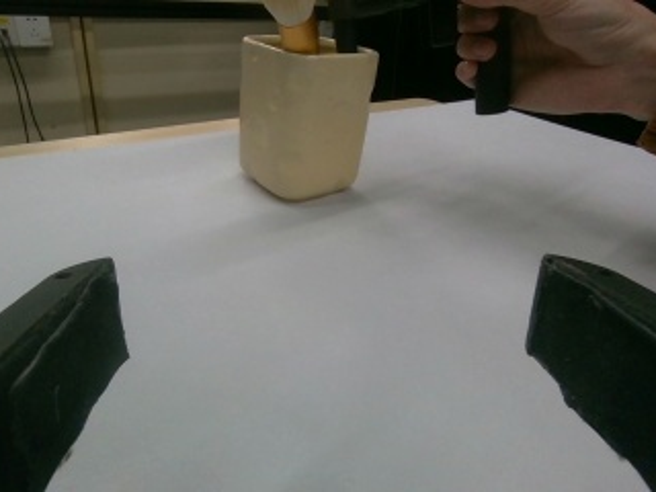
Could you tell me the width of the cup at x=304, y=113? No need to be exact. about 10 centimetres
